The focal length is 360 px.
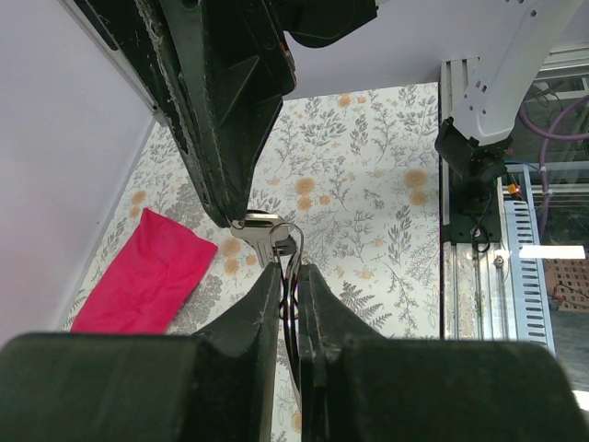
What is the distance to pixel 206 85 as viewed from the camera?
0.125m

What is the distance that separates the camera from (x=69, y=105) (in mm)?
754

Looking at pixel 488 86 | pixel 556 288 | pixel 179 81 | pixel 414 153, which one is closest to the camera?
pixel 179 81

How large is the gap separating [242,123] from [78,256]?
0.775 metres

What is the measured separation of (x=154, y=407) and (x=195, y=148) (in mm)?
109

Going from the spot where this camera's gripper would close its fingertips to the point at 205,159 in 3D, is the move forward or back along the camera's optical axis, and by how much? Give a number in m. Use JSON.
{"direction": "back", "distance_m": 0.022}

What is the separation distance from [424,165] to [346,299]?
0.277 metres

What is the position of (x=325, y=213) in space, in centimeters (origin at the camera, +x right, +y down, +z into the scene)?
(5.1, -2.3, 64.6)

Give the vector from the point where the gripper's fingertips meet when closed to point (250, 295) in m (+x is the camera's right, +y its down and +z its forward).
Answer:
(-0.010, 0.001, -0.045)

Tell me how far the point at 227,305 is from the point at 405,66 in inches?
23.97

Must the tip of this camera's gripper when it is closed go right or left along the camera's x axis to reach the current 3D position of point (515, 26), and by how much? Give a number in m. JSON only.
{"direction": "right", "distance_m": 0.219}

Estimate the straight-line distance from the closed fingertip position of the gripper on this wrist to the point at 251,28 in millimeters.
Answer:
107

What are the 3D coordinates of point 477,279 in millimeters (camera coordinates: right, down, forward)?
(261, 77, 513)

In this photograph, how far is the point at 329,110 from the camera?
77.1 cm

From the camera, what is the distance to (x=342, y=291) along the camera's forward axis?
567 mm

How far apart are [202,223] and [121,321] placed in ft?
0.768

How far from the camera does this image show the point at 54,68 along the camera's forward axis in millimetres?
723

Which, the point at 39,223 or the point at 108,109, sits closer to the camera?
the point at 39,223

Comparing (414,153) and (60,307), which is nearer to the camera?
(414,153)

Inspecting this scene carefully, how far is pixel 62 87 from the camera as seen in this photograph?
2.423ft

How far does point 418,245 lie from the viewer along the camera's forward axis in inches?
22.23

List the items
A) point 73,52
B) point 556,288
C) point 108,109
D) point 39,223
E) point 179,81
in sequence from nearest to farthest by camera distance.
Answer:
1. point 179,81
2. point 556,288
3. point 39,223
4. point 73,52
5. point 108,109

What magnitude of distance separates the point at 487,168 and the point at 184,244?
53.1cm

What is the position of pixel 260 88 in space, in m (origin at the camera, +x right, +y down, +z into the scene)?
(-0.017, -0.066, 0.171)

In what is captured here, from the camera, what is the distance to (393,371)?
0.103 ft

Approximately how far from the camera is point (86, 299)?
696 millimetres

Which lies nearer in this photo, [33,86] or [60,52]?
[33,86]
